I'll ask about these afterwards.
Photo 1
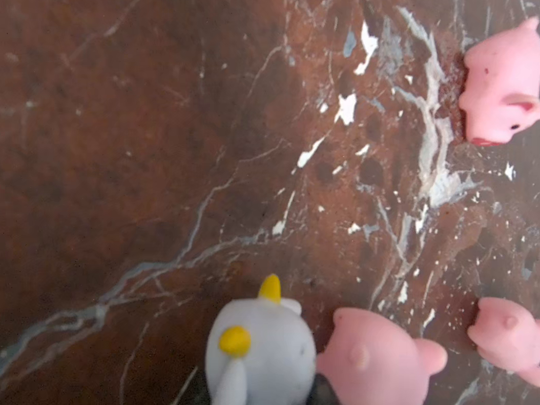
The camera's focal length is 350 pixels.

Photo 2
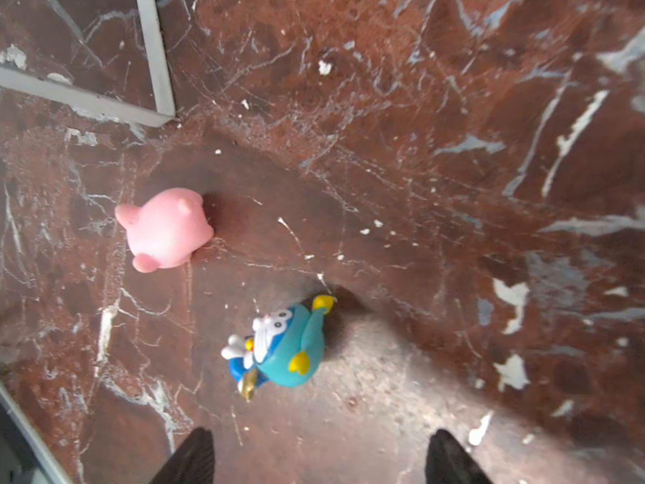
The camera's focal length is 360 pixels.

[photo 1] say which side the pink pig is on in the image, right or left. right
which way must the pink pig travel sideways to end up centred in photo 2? right
